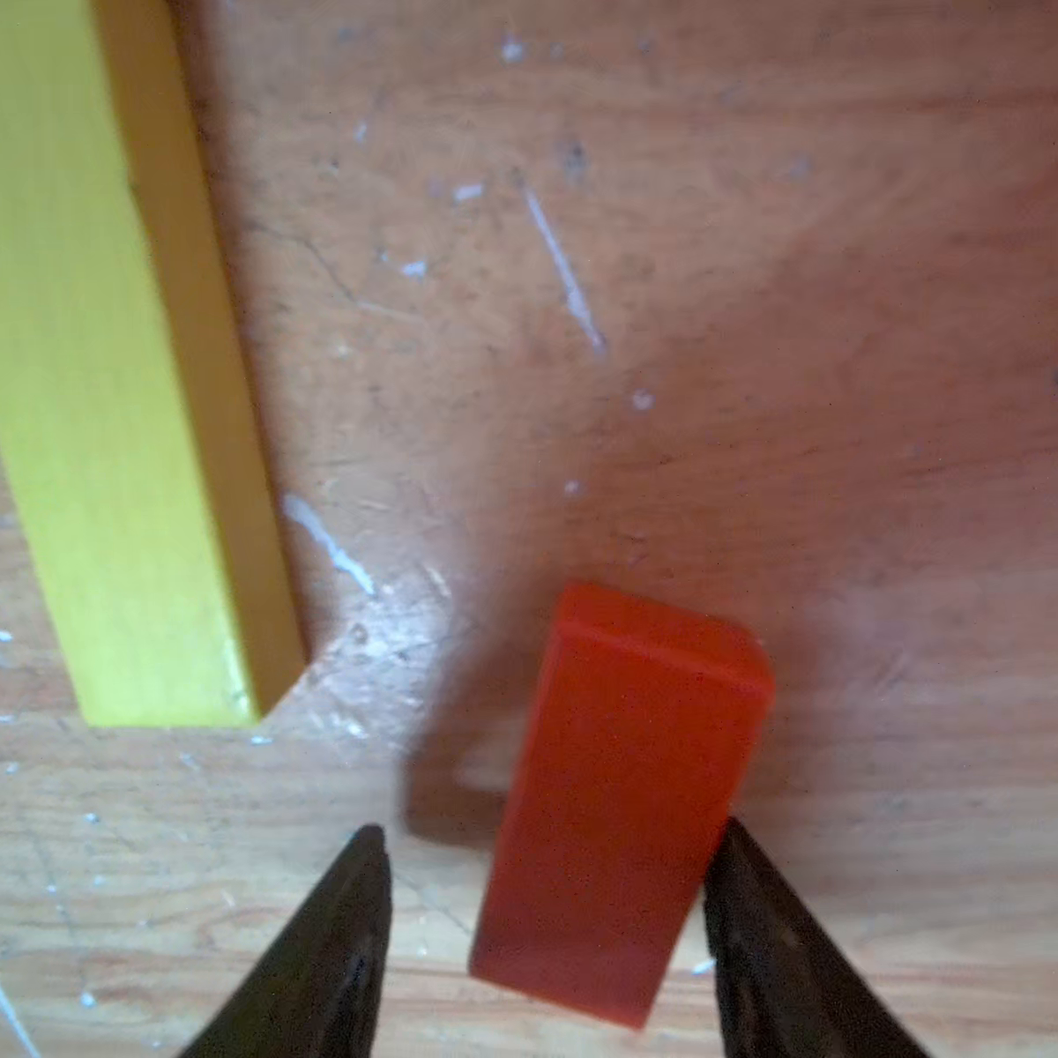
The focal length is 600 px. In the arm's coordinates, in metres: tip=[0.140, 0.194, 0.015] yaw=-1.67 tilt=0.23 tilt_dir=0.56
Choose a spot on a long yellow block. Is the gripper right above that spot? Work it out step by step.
Long yellow block: pixel (84, 368)
Spot straight below the gripper: (552, 858)
Error right in the picture ≈ -0.060 m
Error up in the picture ≈ 0.070 m
Picture right, in the arm's axes = (cos(yaw), sin(yaw)) = (cos(-1.67), sin(-1.67)) = (-0.099, -0.995)
Picture up, in the arm's axes = (-sin(yaw), cos(yaw)) = (0.995, -0.099)
Move = error right * picture right + error up * picture up = -0.060 * (-0.099, -0.995) + 0.070 * (0.995, -0.099) = (0.076, 0.053) m
Target = tip + move = (0.140, 0.194) + (0.076, 0.053) = (0.216, 0.247) m
Length of the move = sqrt(0.076^2 + 0.053^2) = 0.093 m
Lined up (within 0.02 m)? 0.093 >= 0.02, so no
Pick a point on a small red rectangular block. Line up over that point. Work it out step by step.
Small red rectangular block: pixel (626, 788)
Spot straight below the gripper: (552, 858)
Error right in the picture ≈ 0.011 m
Error up in the picture ≈ 0.019 m
Picture right, in the arm's axes = (cos(yaw), sin(yaw)) = (cos(-1.67), sin(-1.67)) = (-0.099, -0.995)
Picture up, in the arm's axes = (-sin(yaw), cos(yaw)) = (0.995, -0.099)
Move = error right * picture right + error up * picture up = 0.011 * (-0.099, -0.995) + 0.019 * (0.995, -0.099) = (0.018, -0.013) m
Target = tip + move = (0.140, 0.194) + (0.018, -0.013) = (0.158, 0.181) m
Length of the move = sqrt(0.018^2 + (-0.013)^2) = 0.022 m
Lined up to begin with (within 0.02 m)? 0.022 >= 0.02, so no
